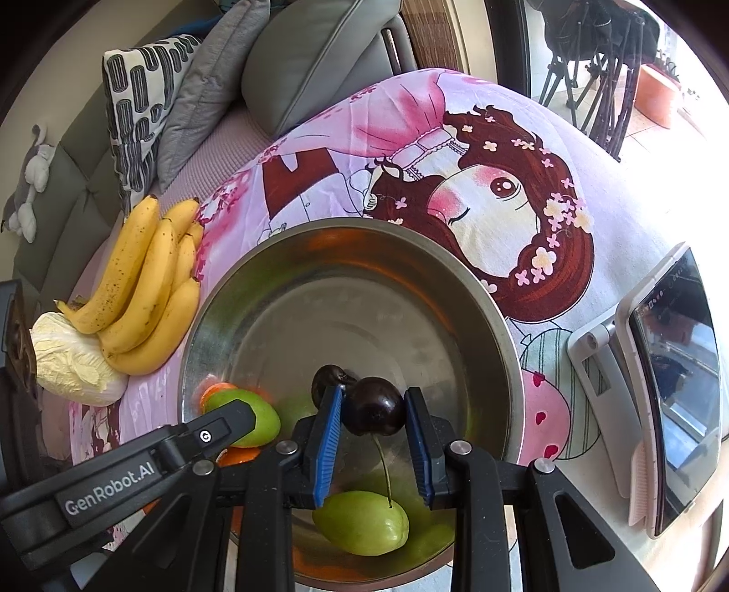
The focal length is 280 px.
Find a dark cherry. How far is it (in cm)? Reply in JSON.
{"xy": [373, 408], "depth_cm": 11.1}
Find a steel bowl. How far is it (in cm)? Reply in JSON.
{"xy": [365, 297], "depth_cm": 18.6}
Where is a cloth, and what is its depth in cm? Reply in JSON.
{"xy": [451, 157], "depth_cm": 19.2}
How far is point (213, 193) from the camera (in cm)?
33.0
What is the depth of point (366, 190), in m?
0.214
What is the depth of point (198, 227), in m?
0.286
